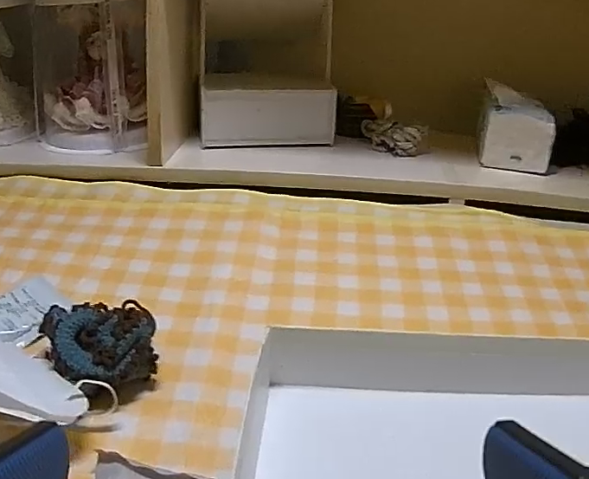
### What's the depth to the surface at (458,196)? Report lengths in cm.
It's 75.4 centimetres away.

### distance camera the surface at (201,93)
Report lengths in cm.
Its depth is about 83.9 centimetres.

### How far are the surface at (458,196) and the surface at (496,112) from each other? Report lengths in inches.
Around 5.0 inches, point to point.

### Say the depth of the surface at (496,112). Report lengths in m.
Close to 0.780 metres.

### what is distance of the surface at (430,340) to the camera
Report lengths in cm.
45.3 centimetres, roughly.

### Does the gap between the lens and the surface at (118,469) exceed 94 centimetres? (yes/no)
no

